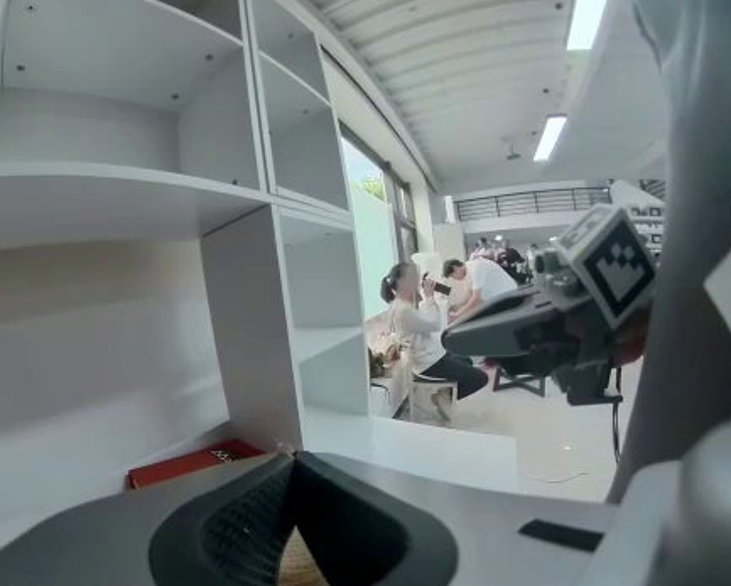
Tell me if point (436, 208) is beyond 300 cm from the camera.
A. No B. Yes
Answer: B
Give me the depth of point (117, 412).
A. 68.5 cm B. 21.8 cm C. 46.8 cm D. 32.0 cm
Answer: D
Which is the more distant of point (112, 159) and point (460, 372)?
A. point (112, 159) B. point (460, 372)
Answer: B
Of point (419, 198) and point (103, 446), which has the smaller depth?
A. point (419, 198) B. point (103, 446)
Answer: B
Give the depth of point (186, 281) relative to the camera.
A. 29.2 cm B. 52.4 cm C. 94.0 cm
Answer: B
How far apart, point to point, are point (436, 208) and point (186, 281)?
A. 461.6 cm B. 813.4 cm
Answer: A
